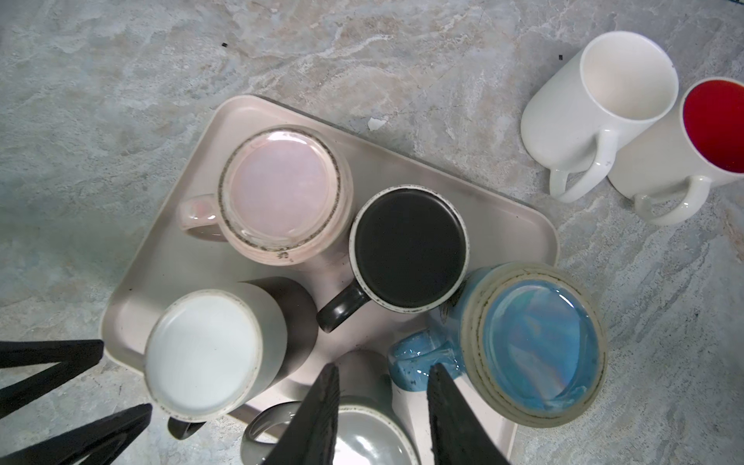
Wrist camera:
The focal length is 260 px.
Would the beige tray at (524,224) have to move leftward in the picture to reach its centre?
yes
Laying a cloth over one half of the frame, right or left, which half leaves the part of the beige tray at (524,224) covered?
right
